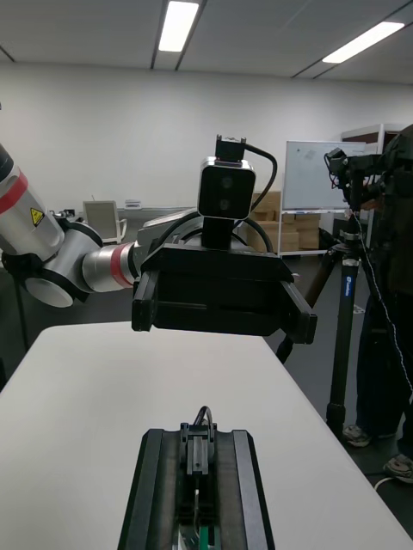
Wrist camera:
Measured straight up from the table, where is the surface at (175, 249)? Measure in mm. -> 441
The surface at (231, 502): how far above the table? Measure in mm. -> 422
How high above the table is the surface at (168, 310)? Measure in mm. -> 393
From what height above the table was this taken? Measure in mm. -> 490
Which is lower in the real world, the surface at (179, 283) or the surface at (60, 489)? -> surface at (60, 489)
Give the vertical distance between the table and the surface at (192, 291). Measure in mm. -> 407
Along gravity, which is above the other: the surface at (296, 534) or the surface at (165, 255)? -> surface at (165, 255)
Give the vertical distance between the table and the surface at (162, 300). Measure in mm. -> 400
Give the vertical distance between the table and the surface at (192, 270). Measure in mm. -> 425
